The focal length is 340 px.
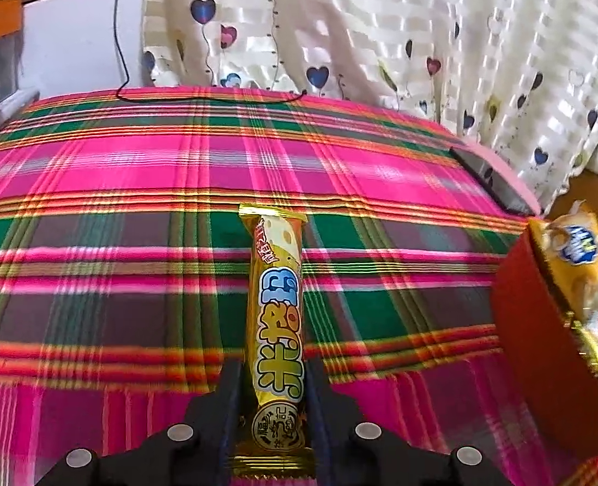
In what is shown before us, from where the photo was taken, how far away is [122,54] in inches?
19.96

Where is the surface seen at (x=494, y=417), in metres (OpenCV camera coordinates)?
(0.121, 0.099, 0.156)

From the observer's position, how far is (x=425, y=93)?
2.266 ft

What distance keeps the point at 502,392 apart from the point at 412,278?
0.104m

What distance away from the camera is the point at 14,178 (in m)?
0.227

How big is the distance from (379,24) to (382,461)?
67.8 centimetres

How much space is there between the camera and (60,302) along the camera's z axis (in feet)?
0.501

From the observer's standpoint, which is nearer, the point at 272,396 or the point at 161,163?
the point at 272,396

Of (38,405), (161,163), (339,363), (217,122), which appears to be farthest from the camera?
(217,122)

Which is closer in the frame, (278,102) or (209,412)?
(209,412)

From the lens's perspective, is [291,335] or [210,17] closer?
[291,335]

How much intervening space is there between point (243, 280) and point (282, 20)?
1.794 ft

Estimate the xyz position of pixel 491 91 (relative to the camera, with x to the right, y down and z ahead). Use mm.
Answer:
(492, -396, 689)

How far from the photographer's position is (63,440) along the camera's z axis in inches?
3.94

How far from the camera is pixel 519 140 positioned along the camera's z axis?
76.7 centimetres

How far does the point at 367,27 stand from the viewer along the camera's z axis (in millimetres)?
519

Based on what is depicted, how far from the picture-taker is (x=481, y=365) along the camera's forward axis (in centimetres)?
18.4

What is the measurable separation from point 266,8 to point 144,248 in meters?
0.548

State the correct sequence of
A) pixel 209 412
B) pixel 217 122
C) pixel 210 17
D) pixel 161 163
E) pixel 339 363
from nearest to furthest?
pixel 209 412
pixel 339 363
pixel 161 163
pixel 217 122
pixel 210 17

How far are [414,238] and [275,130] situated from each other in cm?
21.2

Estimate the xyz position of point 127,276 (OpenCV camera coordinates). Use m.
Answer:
(-0.100, 0.018, 0.178)

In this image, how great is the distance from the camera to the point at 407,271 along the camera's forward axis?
236mm

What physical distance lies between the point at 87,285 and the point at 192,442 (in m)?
0.141
